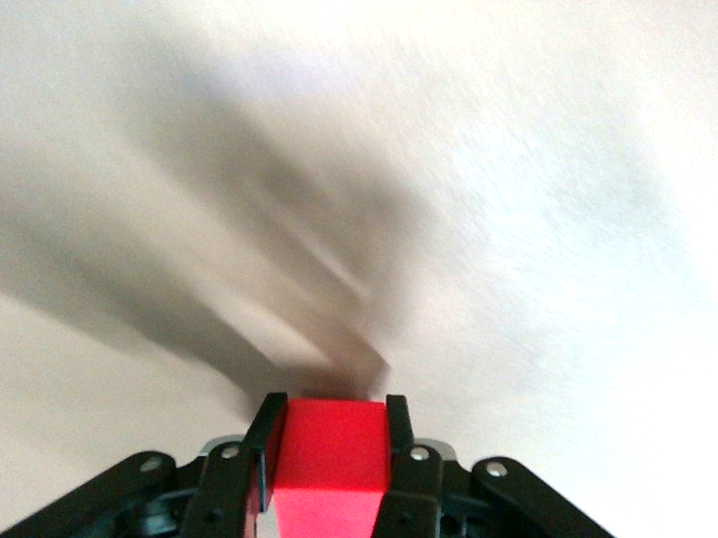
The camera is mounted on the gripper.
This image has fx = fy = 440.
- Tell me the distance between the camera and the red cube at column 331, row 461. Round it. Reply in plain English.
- The camera is 0.14 m from the red cube at column 331, row 461.
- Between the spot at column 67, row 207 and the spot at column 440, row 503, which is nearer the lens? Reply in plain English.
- Should be the spot at column 440, row 503.
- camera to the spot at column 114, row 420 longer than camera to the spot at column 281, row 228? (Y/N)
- Y
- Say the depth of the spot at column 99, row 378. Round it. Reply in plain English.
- About 0.16 m from the camera.
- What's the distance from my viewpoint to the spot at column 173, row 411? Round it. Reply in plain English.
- Roughly 0.17 m from the viewpoint.
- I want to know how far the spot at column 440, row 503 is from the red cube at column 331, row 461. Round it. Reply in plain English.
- Best guess: 0.06 m.
